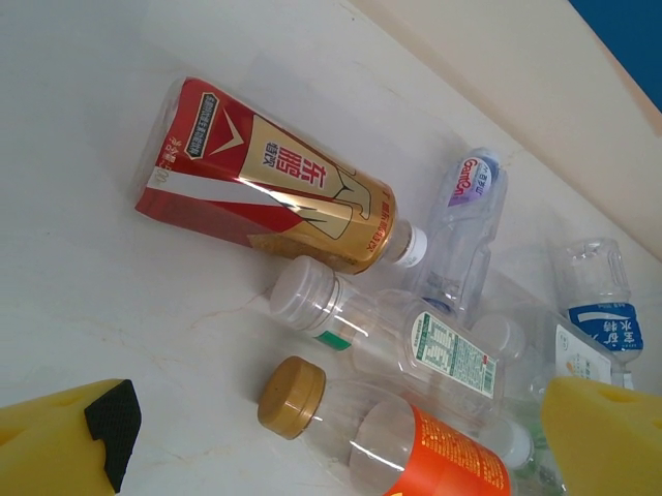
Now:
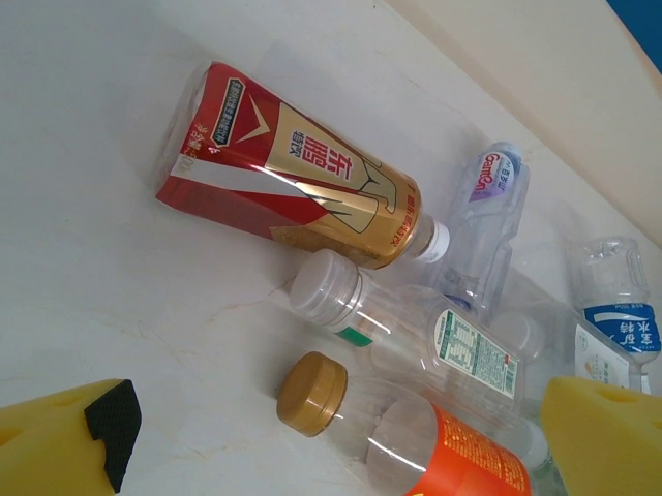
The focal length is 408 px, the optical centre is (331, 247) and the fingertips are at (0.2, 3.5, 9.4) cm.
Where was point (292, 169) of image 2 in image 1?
[266, 179]
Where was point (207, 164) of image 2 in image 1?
[182, 176]
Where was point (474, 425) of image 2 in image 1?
[455, 425]
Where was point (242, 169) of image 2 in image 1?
[217, 180]
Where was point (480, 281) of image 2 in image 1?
[459, 284]
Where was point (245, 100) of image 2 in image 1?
[219, 114]
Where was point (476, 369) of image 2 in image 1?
[454, 370]
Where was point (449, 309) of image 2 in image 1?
[426, 312]
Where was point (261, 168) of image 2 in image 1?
[235, 179]
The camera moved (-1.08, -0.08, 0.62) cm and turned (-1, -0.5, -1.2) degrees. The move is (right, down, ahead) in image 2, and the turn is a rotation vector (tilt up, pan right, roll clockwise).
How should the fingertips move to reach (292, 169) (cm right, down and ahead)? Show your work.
In image 1: (266, 179)
Lens distortion: small
With the camera's turn undone = (266, 179) rotated by (1, 0.5, 1.2) degrees = (271, 170)
Shift in x = 271 − 292 = -21 px
Pixels from centre = 271 − 331 = -60 px
Depth = (focal length × move right − pixels from centre × move ahead) / shift = (408 × (-1.08) − (-60) × 0.62) / (-21) = (-440.64 − (-37.2)) / (-21) = -403.44 / (-21) = 19.2 cm
Right of the camera = (x − centre x) × depth / focal length = (292 − 331) × 19.2 / 408 = -1.8 cm
Down from the camera = (y − centre y) × depth / focal length = (169 − 247) × 19.2 / 408 = -3.7 cm
Offset = (right, down, depth) − fingertips = (-1.8, -3.7, 19.2) − (0.2, 3.5, 9.4) = (-2.0, -7.2, 9.8) cm
If I closed now, would that point be between the fingertips? no
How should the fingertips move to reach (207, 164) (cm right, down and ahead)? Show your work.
In image 1: (182, 176)
Lens distortion: small
With the camera's turn undone = (182, 176) rotated by (1, 0.5, 1.2) degrees = (187, 166)
Shift in x = 187 − 207 = -20 px
Pixels from centre = 187 − 331 = -144 px
Depth = (focal length × move right − pixels from centre × move ahead) / shift = (408 × (-1.08) − (-144) × 0.62) / (-20) = (-440.64 − (-89.28)) / (-20) = -351.36 / (-20) = 17.6 cm
Right of the camera = (x − centre x) × depth / focal length = (207 − 331) × 17.6 / 408 = -5.3 cm
Down from the camera = (y − centre y) × depth / focal length = (164 − 247) × 17.6 / 408 = -3.6 cm
Offset = (right, down, depth) − fingertips = (-5.3, -3.6, 17.6) − (0.2, 3.5, 9.4) = (-5.5, -7.1, 8.2) cm
If I closed now, would that point be between the fingertips? no
